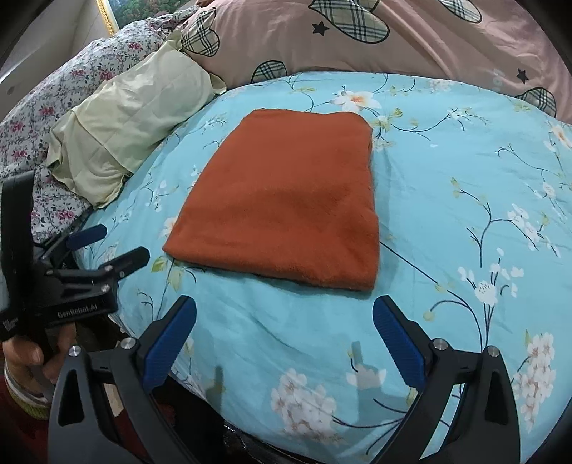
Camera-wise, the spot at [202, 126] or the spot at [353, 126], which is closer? the spot at [353, 126]
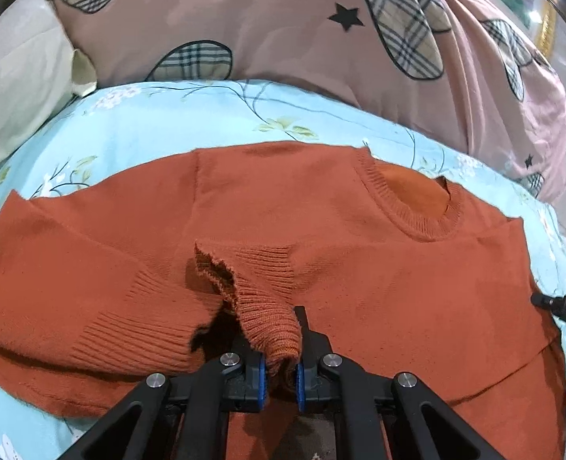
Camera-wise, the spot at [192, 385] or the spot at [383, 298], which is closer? the spot at [192, 385]
